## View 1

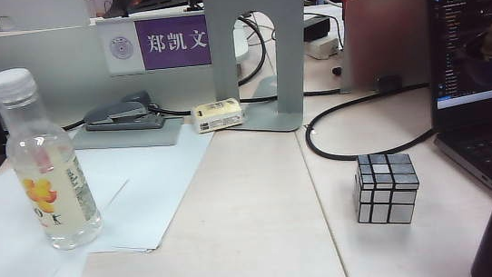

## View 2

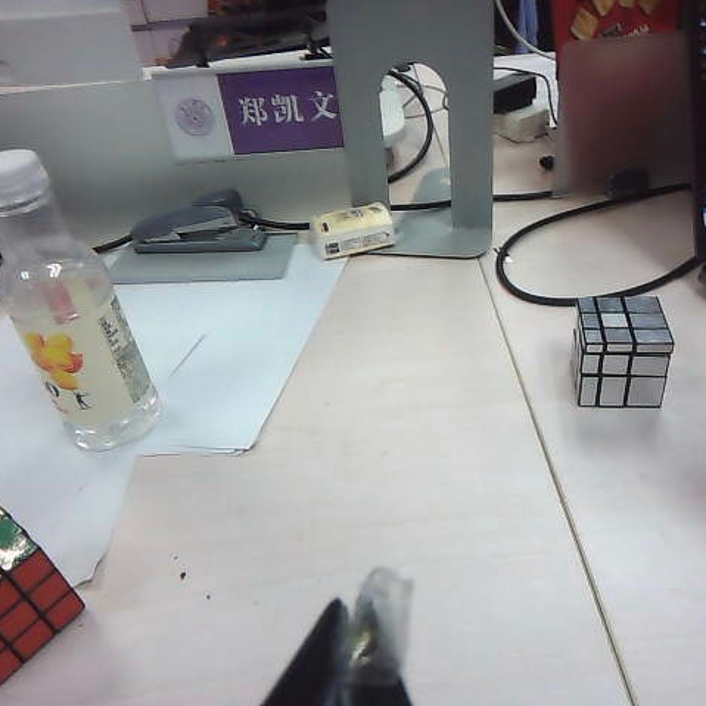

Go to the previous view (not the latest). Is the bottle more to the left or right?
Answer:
left
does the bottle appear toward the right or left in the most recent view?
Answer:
left
